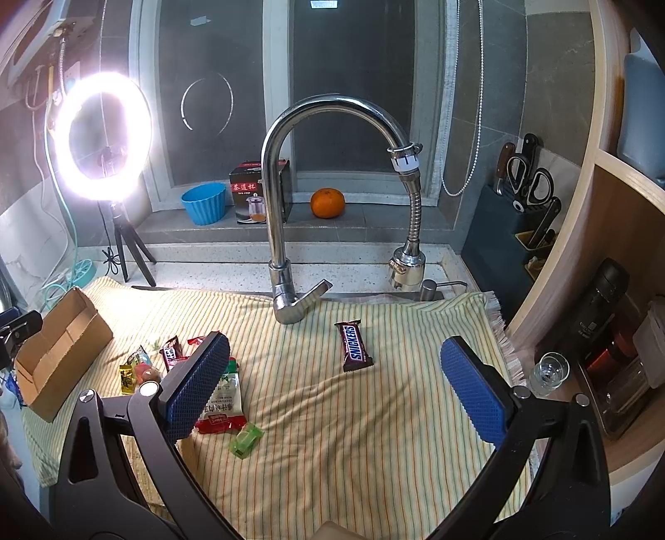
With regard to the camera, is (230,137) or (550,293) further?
(230,137)

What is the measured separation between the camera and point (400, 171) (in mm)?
258

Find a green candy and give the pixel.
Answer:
(245, 440)

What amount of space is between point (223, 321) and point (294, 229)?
0.786 feet

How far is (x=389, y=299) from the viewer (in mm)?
418

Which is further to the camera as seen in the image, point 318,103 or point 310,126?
point 310,126

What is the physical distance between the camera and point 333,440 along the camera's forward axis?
0.246 meters

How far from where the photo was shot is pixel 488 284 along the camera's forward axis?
1.467 ft

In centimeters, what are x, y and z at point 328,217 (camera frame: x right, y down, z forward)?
(-0.9, -9.8, 55.0)

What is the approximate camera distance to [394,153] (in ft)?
0.817

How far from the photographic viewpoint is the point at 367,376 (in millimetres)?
317

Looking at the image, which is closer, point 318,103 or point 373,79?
point 318,103

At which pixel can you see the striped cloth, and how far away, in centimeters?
(353, 435), 25.1 centimeters

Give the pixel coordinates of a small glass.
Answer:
(548, 371)

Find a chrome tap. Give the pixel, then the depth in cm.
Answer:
[276, 232], 35.5 cm

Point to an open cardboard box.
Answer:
[57, 353]

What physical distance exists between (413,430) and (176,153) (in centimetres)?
76.0

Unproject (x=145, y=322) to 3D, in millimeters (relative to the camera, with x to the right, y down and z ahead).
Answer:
(-341, 109, 364)

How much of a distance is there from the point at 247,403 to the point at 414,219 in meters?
0.311

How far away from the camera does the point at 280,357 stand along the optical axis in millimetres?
336

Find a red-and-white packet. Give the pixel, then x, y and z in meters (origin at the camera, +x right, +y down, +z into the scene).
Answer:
(222, 405), at (-0.136, 0.175, 0.257)

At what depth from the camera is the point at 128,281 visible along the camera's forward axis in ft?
1.626

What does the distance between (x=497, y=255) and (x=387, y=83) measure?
0.449 meters
